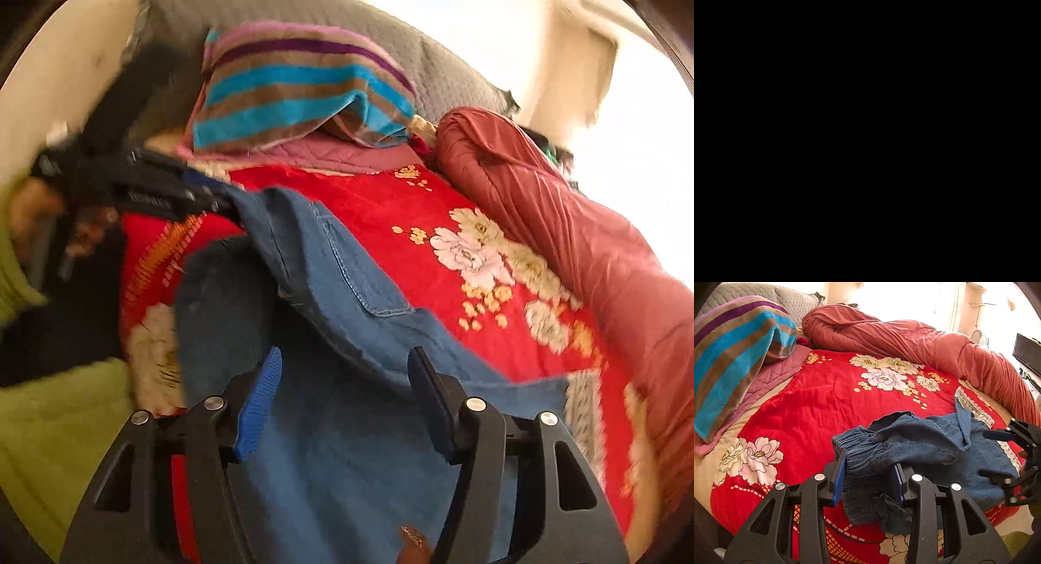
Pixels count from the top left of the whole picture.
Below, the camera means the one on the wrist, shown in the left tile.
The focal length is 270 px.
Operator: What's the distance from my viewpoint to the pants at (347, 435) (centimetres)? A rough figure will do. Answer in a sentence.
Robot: From the viewpoint of this photo, the pants at (347, 435) is 16cm away.
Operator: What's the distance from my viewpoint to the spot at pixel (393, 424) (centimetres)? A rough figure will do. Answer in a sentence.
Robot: From the viewpoint of this photo, the spot at pixel (393, 424) is 17cm away.
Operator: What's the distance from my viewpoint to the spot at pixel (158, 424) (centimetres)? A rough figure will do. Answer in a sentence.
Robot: From the viewpoint of this photo, the spot at pixel (158, 424) is 6cm away.
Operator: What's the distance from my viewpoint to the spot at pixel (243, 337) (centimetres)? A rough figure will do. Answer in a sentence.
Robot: From the viewpoint of this photo, the spot at pixel (243, 337) is 17cm away.
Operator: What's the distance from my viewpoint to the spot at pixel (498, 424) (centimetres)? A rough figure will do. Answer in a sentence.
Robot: From the viewpoint of this photo, the spot at pixel (498, 424) is 6cm away.
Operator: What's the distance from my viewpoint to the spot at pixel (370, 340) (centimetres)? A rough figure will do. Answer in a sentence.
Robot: From the viewpoint of this photo, the spot at pixel (370, 340) is 17cm away.
